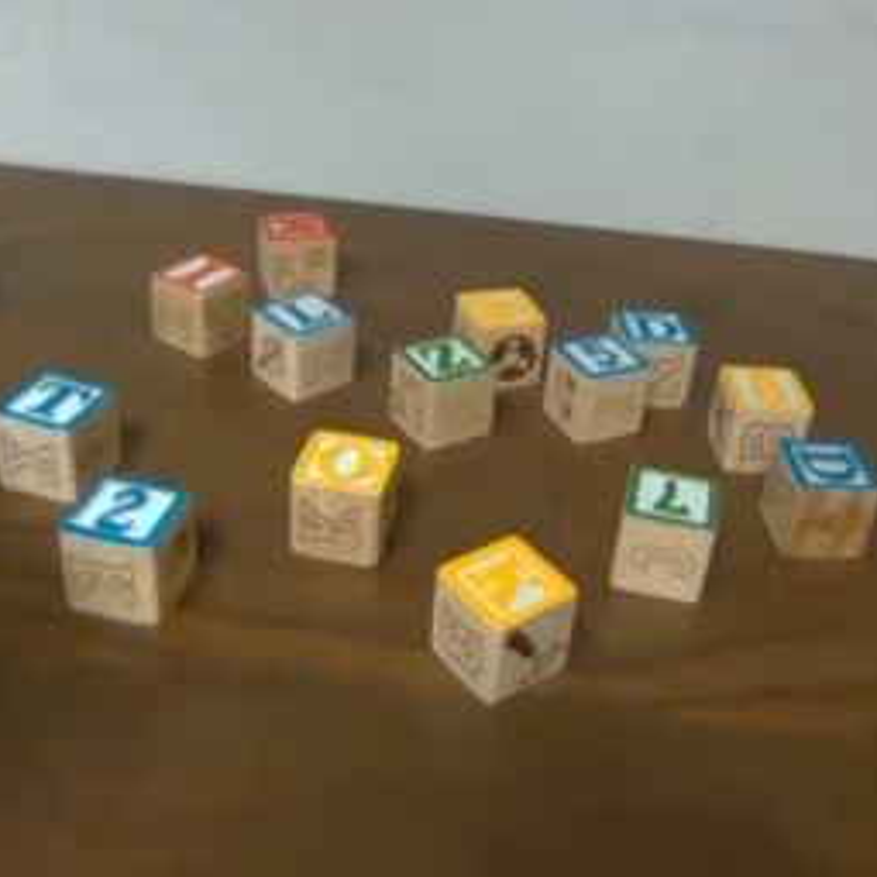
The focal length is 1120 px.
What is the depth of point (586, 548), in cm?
38.2
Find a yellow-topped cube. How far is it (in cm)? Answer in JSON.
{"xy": [345, 493], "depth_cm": 35.0}
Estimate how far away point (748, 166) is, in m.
0.593
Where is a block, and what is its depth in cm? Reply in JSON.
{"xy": [503, 600], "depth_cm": 31.2}
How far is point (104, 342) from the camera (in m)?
0.468
